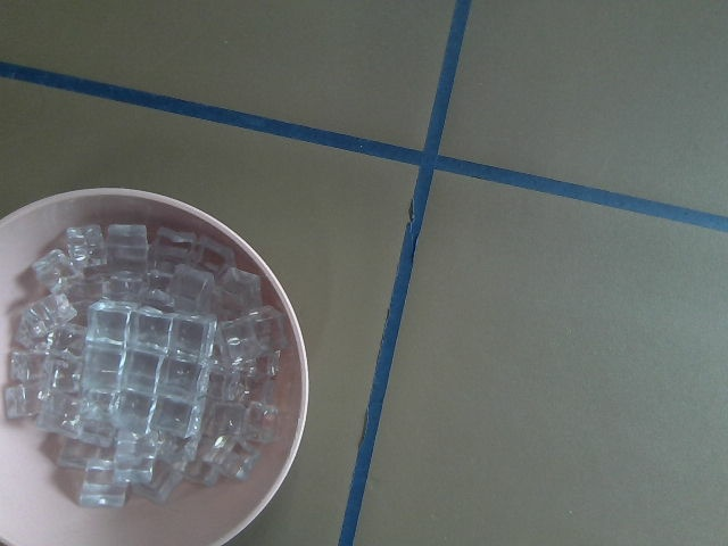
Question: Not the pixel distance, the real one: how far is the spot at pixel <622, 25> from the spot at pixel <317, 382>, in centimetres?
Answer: approx 32.6 centimeters

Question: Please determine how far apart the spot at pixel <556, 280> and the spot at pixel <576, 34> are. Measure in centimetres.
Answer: Straight line: 17.0 centimeters.

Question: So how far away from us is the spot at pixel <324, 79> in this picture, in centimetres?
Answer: The camera is 36.1 centimeters from the spot at pixel <324, 79>.

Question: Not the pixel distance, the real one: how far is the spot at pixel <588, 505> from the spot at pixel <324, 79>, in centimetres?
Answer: It's about 35.4 centimeters.

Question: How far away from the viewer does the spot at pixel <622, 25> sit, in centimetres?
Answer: About 36.3 centimeters from the camera.

